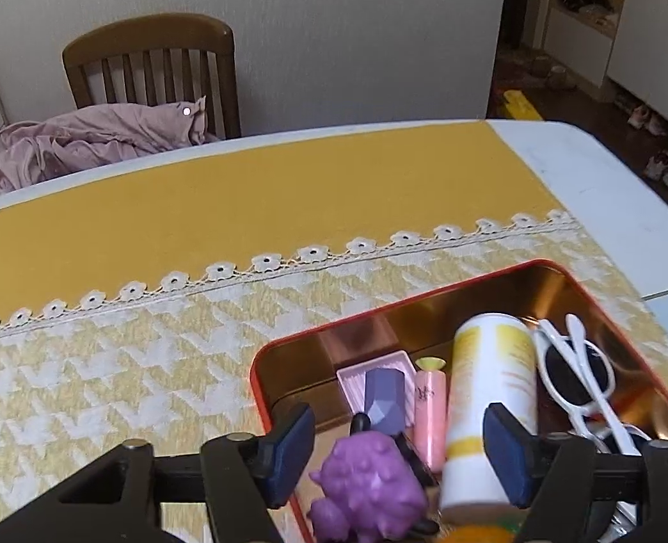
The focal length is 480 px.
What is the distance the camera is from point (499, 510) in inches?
6.83

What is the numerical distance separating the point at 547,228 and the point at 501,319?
0.548ft

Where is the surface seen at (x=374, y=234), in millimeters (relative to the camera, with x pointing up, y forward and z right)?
(29, 371, 31)

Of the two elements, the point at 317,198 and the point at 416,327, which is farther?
the point at 317,198

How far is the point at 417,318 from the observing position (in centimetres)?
25.4

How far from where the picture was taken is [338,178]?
42.4cm

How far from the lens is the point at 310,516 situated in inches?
7.45

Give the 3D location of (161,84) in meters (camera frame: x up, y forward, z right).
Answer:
(0.422, 0.983, -0.401)

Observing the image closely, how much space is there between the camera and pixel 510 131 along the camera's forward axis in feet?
1.605

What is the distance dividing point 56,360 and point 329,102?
3.339 ft

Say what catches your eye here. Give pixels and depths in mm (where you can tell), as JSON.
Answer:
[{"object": "wooden chair", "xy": [148, 57], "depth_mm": 932}, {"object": "red-rimmed metal tin", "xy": [404, 297]}, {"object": "pink tube", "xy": [429, 417], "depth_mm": 227}, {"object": "white-and-yellow bottle", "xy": [482, 399]}, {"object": "purple toy", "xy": [369, 486], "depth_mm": 188}, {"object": "purple faceted block", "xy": [385, 401], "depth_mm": 239}]

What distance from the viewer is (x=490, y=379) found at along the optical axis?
21.6 centimetres

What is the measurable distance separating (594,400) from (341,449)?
0.403 ft

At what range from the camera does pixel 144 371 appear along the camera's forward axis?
291 millimetres

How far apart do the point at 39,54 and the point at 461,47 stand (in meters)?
1.055

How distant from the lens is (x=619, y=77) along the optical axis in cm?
201.8

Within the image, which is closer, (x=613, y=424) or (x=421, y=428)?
(x=613, y=424)

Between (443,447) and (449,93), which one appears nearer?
(443,447)
